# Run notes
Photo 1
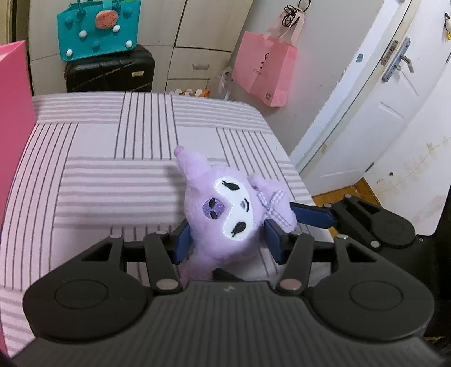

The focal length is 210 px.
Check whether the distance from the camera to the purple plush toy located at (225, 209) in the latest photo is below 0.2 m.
yes

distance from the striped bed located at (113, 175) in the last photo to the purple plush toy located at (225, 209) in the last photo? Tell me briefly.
About 0.116 m apart.

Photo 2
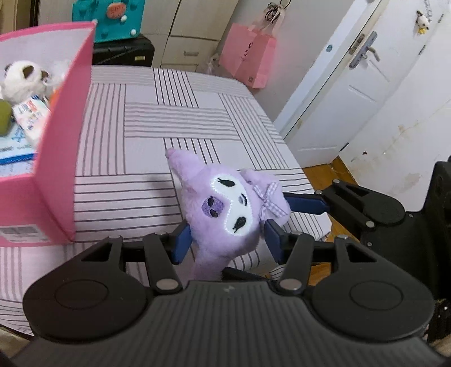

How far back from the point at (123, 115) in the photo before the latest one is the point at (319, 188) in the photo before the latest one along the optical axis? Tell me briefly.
Roughly 0.939 m.

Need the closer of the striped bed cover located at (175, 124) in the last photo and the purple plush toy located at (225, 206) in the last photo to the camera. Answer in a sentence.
That's the purple plush toy.

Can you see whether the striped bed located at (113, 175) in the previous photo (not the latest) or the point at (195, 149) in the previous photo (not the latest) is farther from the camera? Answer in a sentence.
The point at (195, 149) in the previous photo (not the latest) is deeper.

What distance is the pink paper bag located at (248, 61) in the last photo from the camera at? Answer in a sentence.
I'd estimate 0.895 m.

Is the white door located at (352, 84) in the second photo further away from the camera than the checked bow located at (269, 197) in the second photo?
yes

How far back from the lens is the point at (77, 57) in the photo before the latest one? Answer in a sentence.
The camera is 0.515 m from the point at (77, 57) in the photo before the latest one.

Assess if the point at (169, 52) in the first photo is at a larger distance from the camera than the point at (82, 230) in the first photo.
yes

